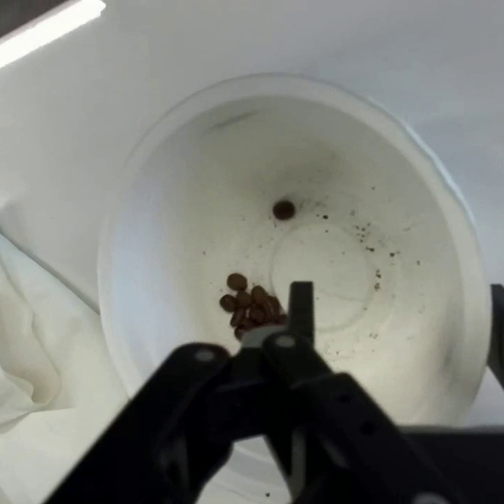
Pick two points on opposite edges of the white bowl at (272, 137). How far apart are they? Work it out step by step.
Physical size: about 12.4 cm
Edge pixels: (107, 224), (480, 264)
Size in the image = sqrt((480 - 107)^2 + (264 - 224)^2) = 375 px
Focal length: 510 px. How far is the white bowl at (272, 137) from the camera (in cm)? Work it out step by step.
Depth = focal length * physical size / size in the image = 510 * 12.4 / 375 = 16.9 cm
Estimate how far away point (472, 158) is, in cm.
19.8
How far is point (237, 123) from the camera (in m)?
0.172
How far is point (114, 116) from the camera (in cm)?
25.9
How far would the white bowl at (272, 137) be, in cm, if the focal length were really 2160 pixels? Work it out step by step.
Depth = focal length * physical size / size in the image = 2160 * 12.4 / 375 = 71.4 cm
